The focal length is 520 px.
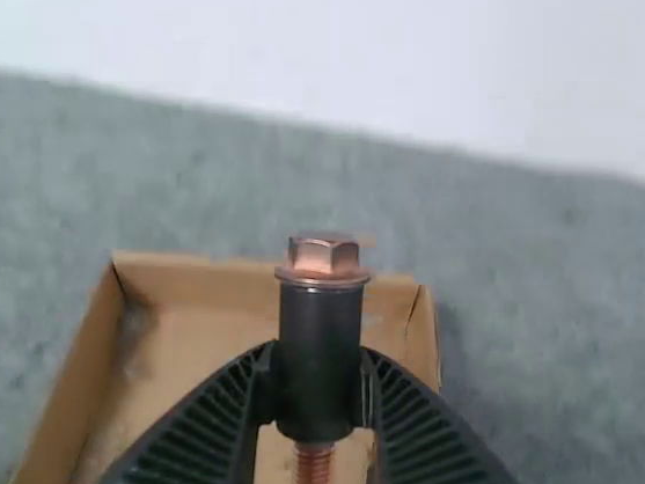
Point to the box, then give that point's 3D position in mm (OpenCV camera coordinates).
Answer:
(79, 369), at (-107, 57, 237)

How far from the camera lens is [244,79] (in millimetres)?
403

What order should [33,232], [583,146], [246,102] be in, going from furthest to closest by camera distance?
[246,102] > [583,146] > [33,232]

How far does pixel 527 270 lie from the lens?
1.042ft

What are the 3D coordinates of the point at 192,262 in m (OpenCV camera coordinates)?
(-0.063, 0.010, 0.260)

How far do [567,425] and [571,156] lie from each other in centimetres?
21.4

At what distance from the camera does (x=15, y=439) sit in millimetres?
251

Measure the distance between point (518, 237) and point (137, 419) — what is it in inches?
9.73

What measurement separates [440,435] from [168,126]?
0.370 metres

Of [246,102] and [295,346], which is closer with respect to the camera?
[295,346]

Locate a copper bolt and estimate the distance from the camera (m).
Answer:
(324, 258), 0.104 m

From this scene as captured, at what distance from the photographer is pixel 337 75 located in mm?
382

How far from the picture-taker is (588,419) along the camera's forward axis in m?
0.255

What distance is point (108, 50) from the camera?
0.413 meters

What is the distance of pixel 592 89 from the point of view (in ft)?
1.130

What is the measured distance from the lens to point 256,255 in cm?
32.5

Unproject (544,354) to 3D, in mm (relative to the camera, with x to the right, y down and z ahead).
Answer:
(121, 62, 279)

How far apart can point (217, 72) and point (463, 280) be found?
0.243 m

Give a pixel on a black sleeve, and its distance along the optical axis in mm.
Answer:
(314, 341), 106 mm

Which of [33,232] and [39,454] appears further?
[33,232]
